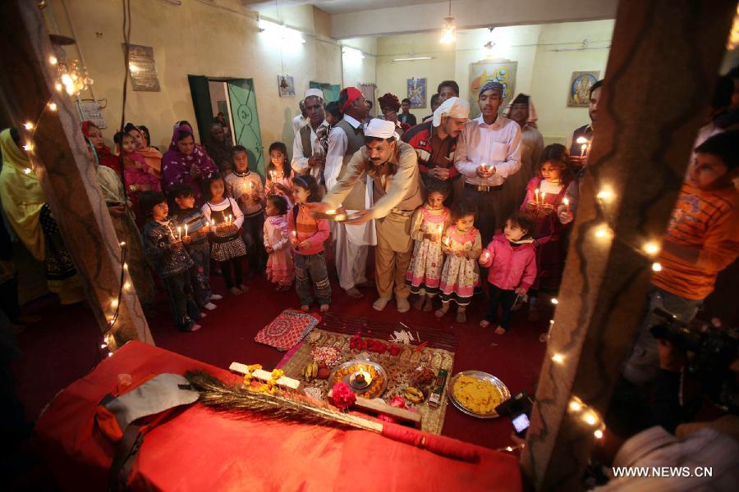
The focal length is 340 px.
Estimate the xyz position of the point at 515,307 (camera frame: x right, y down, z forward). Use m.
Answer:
(1.64, 0.70, 3.86)

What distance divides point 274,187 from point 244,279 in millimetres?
1389

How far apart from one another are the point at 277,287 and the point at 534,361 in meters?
3.19

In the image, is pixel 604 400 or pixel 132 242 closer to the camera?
pixel 604 400

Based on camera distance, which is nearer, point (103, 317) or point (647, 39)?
point (647, 39)

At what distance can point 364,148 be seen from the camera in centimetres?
309

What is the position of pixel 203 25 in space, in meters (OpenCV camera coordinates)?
(-2.78, -3.68, 5.73)

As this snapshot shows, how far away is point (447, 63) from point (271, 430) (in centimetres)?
1335

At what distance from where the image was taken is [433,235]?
12.0ft

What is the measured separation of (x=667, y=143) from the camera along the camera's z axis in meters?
0.95

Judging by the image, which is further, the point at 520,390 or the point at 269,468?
the point at 520,390

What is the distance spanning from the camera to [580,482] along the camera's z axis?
5.05 ft

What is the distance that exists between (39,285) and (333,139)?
4136 mm

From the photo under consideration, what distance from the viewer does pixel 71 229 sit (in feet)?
6.76

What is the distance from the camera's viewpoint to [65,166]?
1905mm

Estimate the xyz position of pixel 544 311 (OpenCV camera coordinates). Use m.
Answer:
(2.01, 0.75, 3.93)

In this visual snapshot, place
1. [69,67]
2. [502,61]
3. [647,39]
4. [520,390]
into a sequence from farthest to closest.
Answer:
[502,61] > [69,67] > [520,390] > [647,39]

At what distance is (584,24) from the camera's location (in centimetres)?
1009

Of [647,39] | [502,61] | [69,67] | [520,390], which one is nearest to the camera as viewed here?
[647,39]

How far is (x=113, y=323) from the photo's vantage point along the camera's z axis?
231cm

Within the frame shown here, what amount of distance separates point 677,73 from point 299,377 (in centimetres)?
316

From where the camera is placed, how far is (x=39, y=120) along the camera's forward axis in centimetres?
179

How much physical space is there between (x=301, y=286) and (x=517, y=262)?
2432mm
